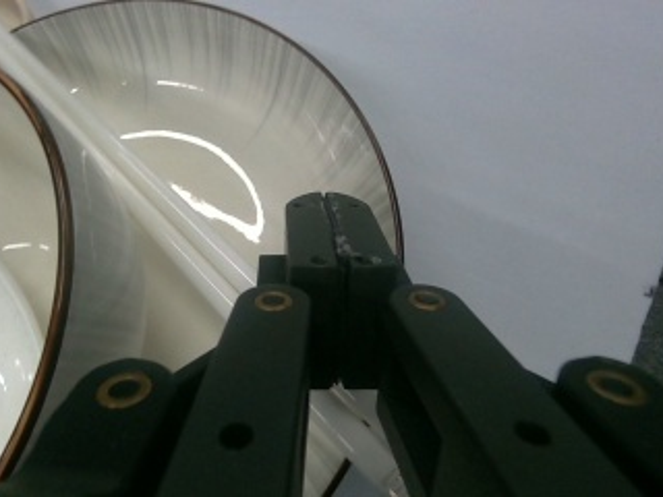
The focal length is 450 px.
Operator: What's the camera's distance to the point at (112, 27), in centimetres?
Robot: I'd say 14.7 centimetres.
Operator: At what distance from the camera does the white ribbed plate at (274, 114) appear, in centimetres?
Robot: It's about 14.2 centimetres away.
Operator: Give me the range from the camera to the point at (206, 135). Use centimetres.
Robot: Depth: 14.9 centimetres.
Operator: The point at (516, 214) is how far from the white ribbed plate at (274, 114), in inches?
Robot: I'd say 3.2 inches.
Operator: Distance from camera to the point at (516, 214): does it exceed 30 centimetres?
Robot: No.
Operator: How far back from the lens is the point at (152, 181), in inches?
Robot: The depth is 5.7 inches.
